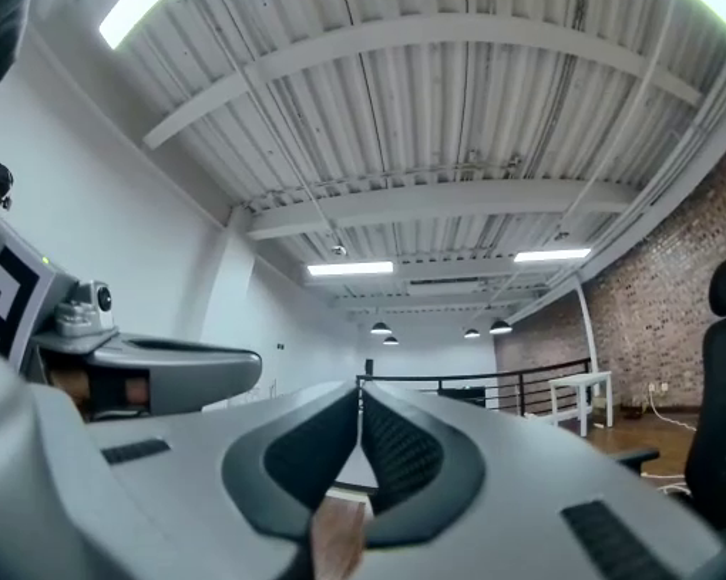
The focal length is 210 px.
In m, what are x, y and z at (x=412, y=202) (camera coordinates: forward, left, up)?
(2.155, -0.531, 0.934)

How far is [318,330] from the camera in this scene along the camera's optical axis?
5202mm

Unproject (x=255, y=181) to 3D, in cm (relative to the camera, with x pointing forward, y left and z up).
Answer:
(219.5, 128.3, 127.9)

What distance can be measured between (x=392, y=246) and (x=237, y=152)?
8.494ft

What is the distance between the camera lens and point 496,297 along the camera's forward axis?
493.4 cm

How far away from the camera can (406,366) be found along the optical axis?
5656mm

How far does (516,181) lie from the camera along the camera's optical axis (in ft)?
6.398

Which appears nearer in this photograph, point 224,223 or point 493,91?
point 493,91

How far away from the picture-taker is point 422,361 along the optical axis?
561.7cm

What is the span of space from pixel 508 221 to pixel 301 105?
2.974 m

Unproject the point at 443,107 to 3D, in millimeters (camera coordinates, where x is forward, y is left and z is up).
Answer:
(1357, -679, 1499)

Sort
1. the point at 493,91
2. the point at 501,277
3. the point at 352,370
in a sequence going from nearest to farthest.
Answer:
1. the point at 493,91
2. the point at 501,277
3. the point at 352,370

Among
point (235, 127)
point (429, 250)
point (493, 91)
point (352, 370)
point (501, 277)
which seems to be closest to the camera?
point (493, 91)

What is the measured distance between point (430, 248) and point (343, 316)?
3.143 meters

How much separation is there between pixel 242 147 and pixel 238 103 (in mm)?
500

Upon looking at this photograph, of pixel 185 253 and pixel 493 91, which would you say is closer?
pixel 493 91

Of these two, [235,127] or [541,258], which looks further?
[541,258]

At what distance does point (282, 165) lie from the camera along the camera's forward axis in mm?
2010

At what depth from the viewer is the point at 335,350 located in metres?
5.526

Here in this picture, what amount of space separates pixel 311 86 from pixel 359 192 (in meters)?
1.262

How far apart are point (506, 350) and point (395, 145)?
628.0cm

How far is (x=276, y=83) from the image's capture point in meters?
1.166

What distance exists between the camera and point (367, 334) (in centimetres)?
610.3
